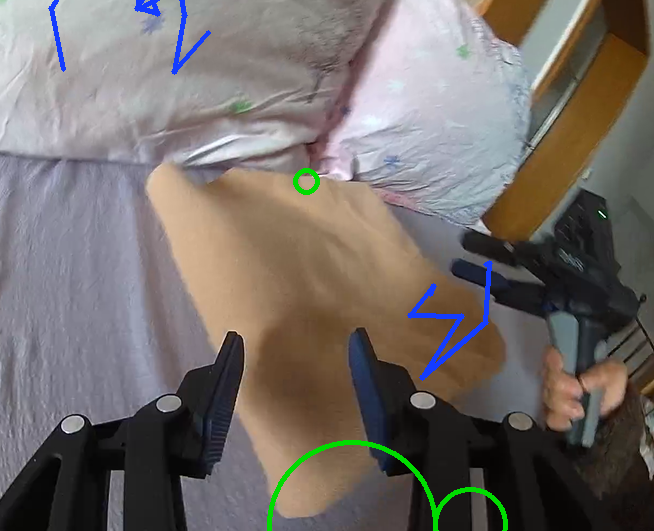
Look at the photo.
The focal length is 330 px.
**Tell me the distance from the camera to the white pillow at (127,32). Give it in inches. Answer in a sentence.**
The range from the camera to the white pillow at (127,32) is 6.5 inches.

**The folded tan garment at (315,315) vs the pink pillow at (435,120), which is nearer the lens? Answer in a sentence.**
The folded tan garment at (315,315) and the pink pillow at (435,120) differ in depth, and the closer of them is the folded tan garment.

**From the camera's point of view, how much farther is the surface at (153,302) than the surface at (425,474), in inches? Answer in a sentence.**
How much farther the surface at (153,302) is than the surface at (425,474) from the camera: 4.8 inches.

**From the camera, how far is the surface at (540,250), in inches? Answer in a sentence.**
Looking through the camera, the surface at (540,250) is about 8.5 inches away.

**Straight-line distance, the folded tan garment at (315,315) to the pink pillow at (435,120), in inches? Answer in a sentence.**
A straight line from the folded tan garment at (315,315) to the pink pillow at (435,120) would be 13.9 inches long.

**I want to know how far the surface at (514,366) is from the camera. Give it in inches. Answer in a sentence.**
Seen from the camera, the surface at (514,366) lies at a depth of 14.7 inches.

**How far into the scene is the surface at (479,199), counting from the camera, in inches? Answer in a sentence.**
In this image, the depth of the surface at (479,199) is roughly 23.0 inches.

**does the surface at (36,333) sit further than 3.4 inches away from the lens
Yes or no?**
yes

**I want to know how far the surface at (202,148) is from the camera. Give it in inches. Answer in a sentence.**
Seen from the camera, the surface at (202,148) lies at a depth of 11.1 inches.

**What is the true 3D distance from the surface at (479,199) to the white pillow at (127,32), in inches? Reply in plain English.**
Straight-line distance, the surface at (479,199) to the white pillow at (127,32): 23.7 inches.

